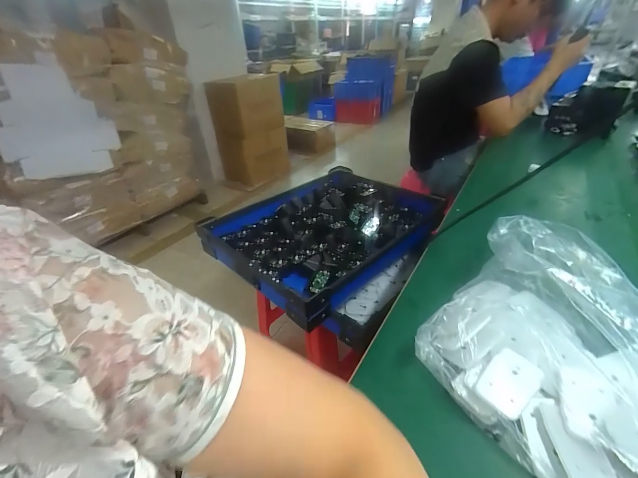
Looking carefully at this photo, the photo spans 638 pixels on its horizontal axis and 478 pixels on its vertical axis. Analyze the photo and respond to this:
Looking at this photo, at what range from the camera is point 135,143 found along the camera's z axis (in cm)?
149.4

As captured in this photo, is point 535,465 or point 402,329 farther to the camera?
point 402,329

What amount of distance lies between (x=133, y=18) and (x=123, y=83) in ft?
1.169

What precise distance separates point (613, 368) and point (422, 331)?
18.5 centimetres

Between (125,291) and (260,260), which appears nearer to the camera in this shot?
(125,291)

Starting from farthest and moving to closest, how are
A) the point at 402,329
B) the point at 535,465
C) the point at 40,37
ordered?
1. the point at 40,37
2. the point at 402,329
3. the point at 535,465

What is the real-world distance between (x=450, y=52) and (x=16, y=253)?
1094mm

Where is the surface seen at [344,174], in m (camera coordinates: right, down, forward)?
(0.092, -0.237, 1.097)

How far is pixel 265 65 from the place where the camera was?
2.478 m

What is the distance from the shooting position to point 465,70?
0.992 metres

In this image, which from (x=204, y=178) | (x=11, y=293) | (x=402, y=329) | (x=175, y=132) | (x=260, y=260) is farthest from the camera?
(x=204, y=178)

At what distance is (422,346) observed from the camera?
34.5 cm

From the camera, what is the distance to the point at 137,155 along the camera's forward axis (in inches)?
60.15

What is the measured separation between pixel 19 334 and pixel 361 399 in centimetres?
20.1

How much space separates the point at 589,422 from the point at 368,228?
0.621 m

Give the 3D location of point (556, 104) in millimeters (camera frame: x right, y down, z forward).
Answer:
(706, -399, 884)

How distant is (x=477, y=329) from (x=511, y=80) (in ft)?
4.199

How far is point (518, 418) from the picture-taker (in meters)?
0.279

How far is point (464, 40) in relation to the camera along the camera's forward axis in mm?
850

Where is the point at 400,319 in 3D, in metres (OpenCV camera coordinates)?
(0.110, 0.109, 0.404)

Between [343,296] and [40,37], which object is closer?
[343,296]

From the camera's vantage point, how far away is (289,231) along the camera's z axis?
34.37 inches

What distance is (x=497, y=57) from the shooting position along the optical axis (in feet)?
3.088
